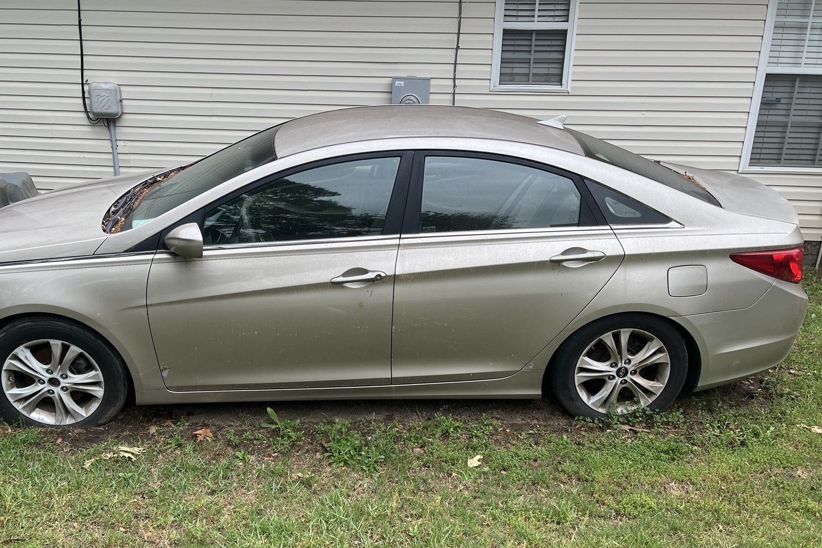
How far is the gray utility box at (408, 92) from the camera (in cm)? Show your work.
Endpoints: (391, 90), (429, 90)
Real span ≈ 36.3 cm
Span in pixels = 429 - 391 = 38 px
Focal length ≈ 780 px
Depth = focal length · real span / span in pixels = 780 · 36.3 / 38 = 745.1 cm
